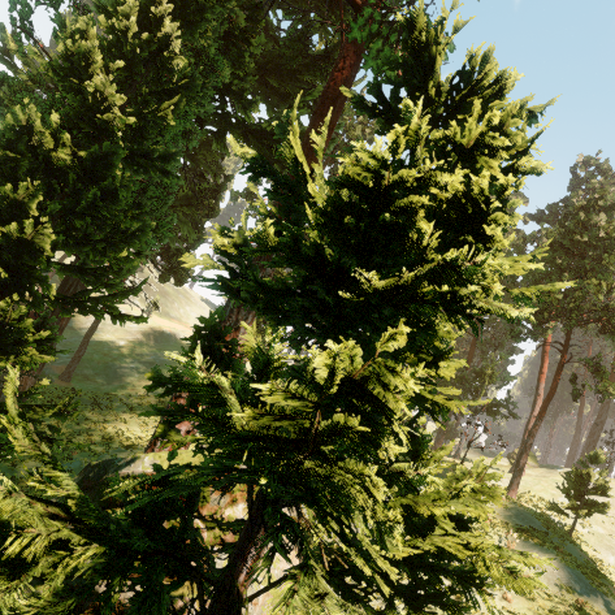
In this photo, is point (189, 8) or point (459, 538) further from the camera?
point (189, 8)

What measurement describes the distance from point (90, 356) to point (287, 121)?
40.3 meters

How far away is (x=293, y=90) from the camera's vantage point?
1215 inches

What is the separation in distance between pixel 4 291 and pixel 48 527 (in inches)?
425

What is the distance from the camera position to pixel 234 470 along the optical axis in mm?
4349

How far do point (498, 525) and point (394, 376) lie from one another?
21542 millimetres

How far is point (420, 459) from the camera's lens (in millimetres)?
8563

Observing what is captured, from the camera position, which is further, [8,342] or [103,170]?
[103,170]

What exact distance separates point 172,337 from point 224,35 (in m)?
40.1

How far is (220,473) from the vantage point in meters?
4.75

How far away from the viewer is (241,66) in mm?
23229

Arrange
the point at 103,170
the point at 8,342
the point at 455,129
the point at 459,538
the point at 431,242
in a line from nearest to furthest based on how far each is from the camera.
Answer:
the point at 431,242, the point at 455,129, the point at 459,538, the point at 8,342, the point at 103,170

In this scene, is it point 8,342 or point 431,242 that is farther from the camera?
point 8,342

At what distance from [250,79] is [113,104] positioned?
1319cm

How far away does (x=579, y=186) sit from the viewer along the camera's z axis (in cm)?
4696

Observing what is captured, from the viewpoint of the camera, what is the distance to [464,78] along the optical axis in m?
8.26

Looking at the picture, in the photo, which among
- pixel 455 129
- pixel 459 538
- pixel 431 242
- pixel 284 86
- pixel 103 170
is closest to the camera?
pixel 431 242

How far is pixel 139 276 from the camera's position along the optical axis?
81.5 m

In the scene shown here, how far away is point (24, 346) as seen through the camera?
13281mm

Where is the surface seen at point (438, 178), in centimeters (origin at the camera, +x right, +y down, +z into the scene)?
(168, -161, 520)

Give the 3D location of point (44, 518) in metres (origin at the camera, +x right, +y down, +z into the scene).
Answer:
(-3.28, 2.68, 5.43)

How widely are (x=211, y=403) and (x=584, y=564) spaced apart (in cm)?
2301

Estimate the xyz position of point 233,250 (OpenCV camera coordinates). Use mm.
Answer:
(-1476, -1150, 8778)
